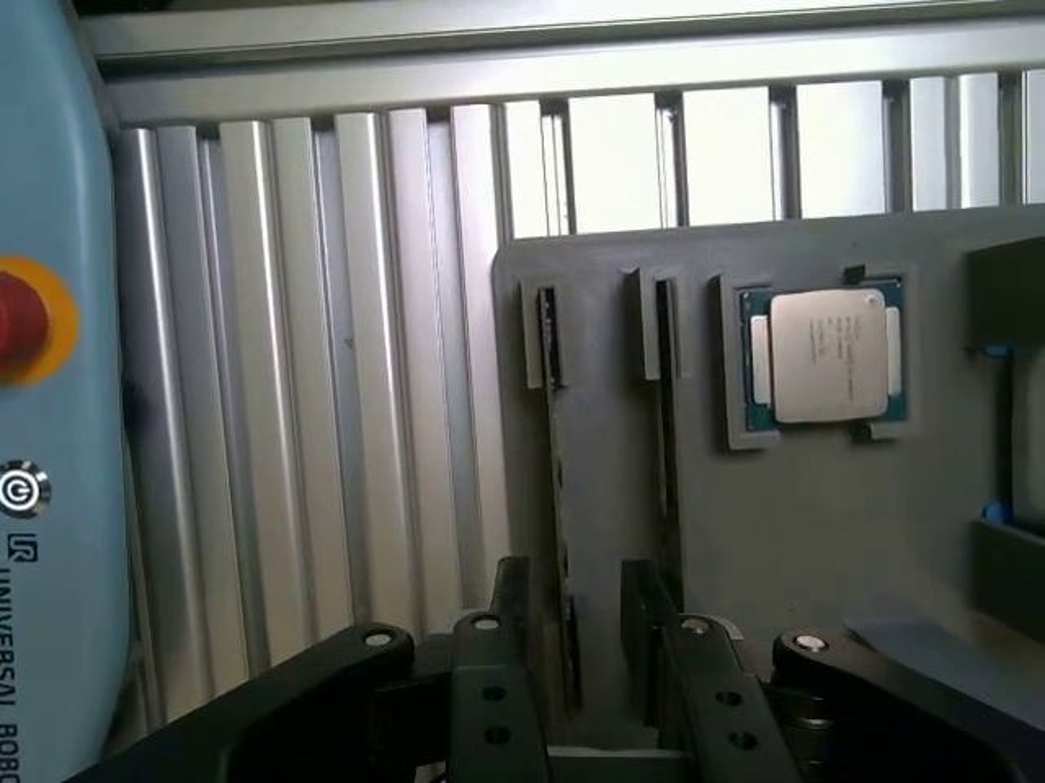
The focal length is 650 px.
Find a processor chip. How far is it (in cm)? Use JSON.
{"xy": [828, 335], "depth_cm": 20.5}
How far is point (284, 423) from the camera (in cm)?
22.9
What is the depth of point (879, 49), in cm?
22.1
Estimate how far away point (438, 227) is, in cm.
22.6
